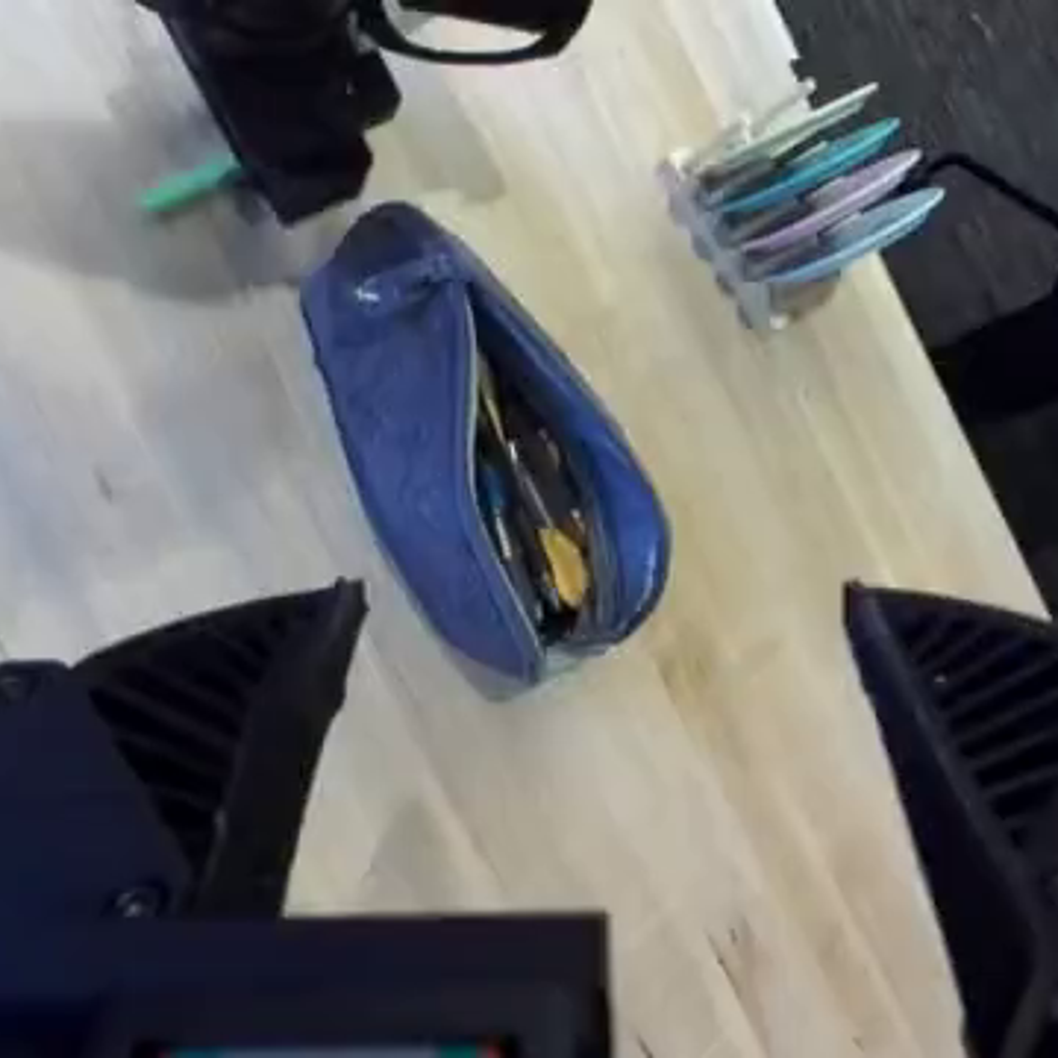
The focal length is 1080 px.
The distance between the lens and the bag seen at x=506, y=489 is 52 cm.
In real life, the bag seen at x=506, y=489 is about 23 cm long.
